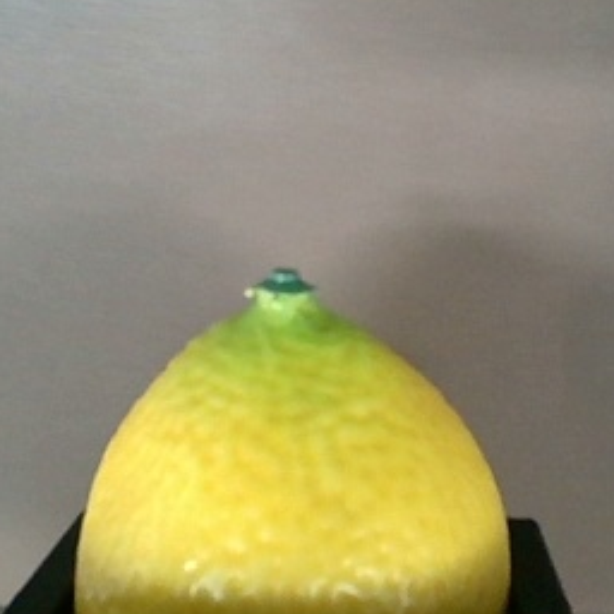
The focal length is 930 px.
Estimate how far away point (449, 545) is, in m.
0.115
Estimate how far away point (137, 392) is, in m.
0.206
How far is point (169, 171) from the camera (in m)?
0.191
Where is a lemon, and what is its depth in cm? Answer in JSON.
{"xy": [291, 569], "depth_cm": 10.8}
